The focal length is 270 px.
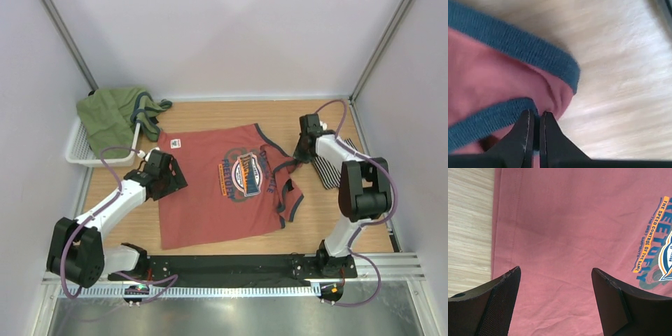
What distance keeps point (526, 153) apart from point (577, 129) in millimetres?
99

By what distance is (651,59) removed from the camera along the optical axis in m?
0.158

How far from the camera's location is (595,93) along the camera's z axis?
0.169 meters

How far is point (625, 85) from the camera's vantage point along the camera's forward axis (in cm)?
16.6

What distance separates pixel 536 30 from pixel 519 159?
93 mm

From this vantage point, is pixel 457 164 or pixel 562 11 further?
pixel 562 11

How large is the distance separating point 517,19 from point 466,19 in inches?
1.13

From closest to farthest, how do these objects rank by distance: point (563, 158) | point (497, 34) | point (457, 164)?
point (457, 164) → point (563, 158) → point (497, 34)

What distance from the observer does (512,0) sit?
148 mm

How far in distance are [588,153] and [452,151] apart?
0.299 ft

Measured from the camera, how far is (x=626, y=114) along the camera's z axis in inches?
6.87

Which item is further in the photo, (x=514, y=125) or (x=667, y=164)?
(x=514, y=125)

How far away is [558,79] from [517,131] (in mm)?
53

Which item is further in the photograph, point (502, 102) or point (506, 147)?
point (502, 102)

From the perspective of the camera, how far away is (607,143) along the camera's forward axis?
18.4 cm

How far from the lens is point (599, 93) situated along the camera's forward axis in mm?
169

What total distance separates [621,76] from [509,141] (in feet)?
0.298

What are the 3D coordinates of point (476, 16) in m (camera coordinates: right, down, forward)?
(-0.046, -0.037, 0.143)

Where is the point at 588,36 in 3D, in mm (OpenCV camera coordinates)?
(16, -27, 154)

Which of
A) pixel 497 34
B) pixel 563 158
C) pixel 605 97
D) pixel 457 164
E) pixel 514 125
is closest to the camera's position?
pixel 457 164

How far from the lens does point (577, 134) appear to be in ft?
0.597

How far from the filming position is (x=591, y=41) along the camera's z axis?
156 mm

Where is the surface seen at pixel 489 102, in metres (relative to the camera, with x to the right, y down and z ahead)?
(-0.042, 0.011, 0.156)
